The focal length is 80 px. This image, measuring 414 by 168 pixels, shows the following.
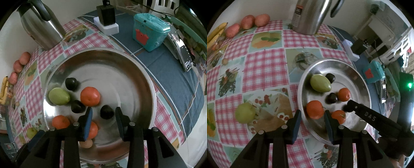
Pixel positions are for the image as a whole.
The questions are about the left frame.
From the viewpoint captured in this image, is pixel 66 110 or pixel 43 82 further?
pixel 43 82

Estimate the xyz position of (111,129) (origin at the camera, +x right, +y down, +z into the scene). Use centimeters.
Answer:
(1.7, 8.0, 14.2)

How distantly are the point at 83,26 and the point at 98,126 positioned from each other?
0.352 metres

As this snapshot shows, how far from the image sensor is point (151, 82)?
4.65 inches

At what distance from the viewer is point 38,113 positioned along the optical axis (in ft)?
0.584

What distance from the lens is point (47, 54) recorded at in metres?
0.236

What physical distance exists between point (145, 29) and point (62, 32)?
0.300 metres

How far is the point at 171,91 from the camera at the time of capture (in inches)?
5.45

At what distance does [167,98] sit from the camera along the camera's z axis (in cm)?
13.5

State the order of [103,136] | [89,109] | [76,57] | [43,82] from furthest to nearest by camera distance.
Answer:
[43,82] → [76,57] → [103,136] → [89,109]

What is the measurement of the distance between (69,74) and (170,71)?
0.859 feet

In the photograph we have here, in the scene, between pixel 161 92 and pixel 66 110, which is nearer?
pixel 161 92

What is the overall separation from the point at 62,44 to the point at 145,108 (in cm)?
31.4

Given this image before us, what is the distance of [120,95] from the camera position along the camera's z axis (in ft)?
0.513

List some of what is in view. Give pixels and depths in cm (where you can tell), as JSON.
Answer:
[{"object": "steel bowl", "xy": [140, 72], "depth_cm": 13.1}, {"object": "steel kettle", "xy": [40, 29]}, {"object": "small tan fruit", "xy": [86, 144], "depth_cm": 12.1}, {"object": "phone", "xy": [185, 56]}, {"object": "teal box", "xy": [150, 32], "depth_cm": 11.7}, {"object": "dark plum", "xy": [107, 112], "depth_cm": 13.2}]

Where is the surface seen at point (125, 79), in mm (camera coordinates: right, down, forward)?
(45, -18, 158)

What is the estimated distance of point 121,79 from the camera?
160 millimetres

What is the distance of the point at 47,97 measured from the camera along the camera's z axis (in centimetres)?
15.6
